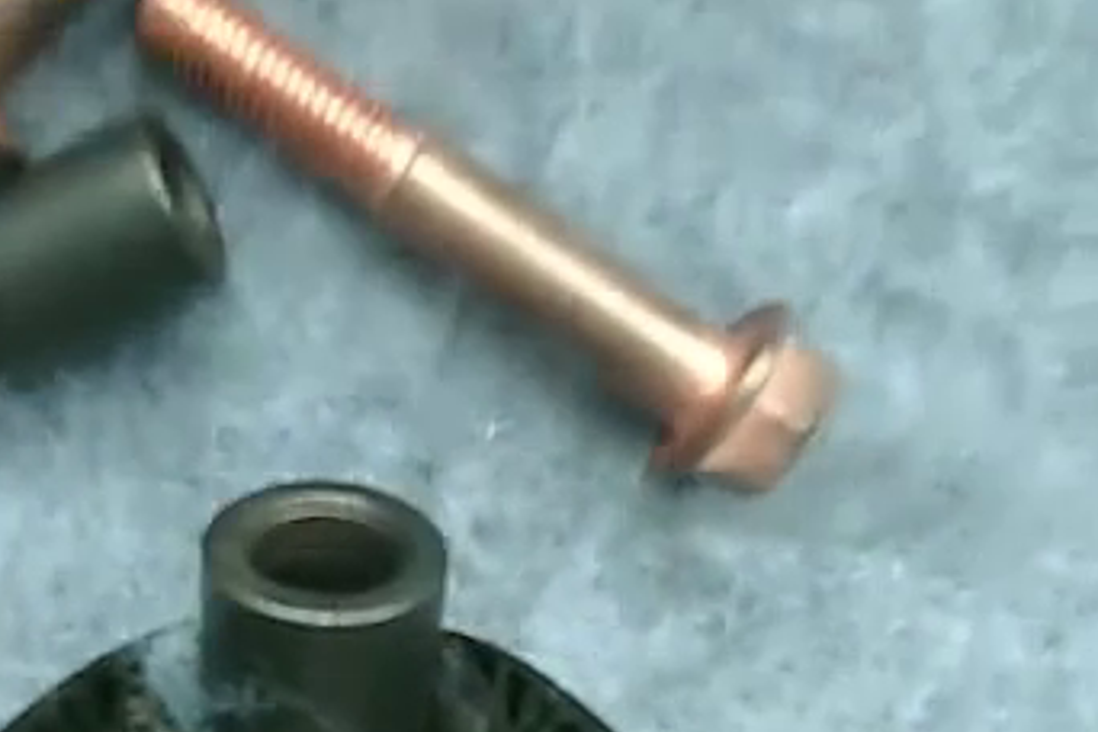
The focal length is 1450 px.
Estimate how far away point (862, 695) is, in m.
0.155
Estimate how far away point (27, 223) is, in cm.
13.2
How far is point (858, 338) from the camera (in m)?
0.145
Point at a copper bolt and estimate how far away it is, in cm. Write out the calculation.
Pixel: (740, 393)
Edges: (223, 101), (807, 436)
Size in the image = sqrt((807 - 223)**2 + (436 - 101)**2) = 673 px
Physical size ~ 6.3 cm
Distance = focal length * physical size / size in the image = 1450 * 6.3 / 673 = 13.6 cm
